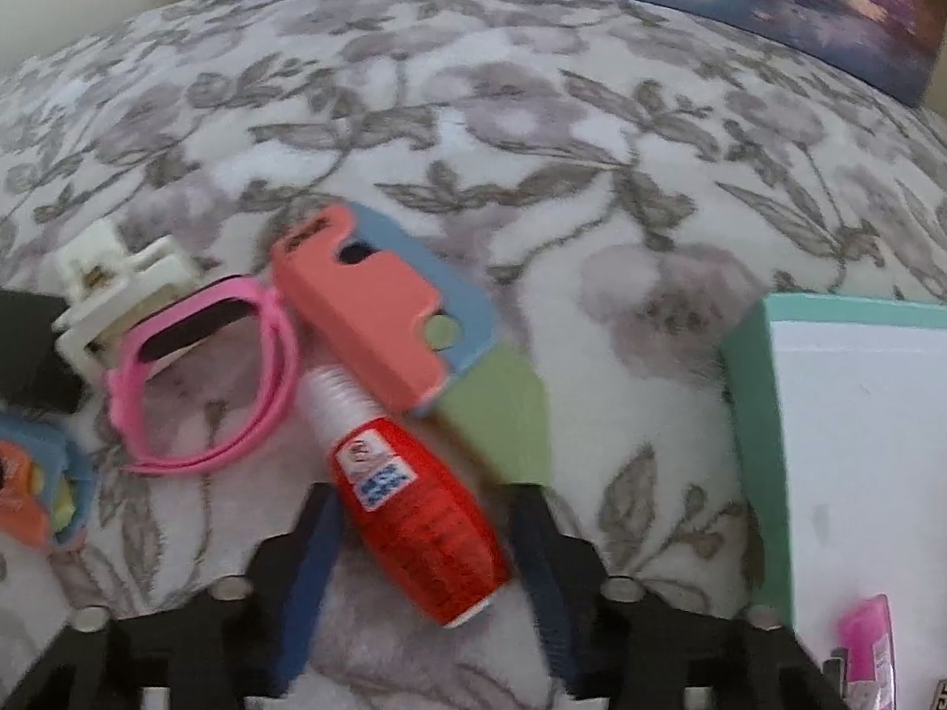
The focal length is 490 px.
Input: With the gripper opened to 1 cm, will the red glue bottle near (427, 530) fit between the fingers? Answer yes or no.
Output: no
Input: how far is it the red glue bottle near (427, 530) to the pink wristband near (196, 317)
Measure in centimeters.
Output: ~8.7 cm
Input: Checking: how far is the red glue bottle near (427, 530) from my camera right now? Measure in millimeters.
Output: ~108 mm
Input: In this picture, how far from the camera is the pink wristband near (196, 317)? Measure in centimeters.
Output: ~13.1 cm
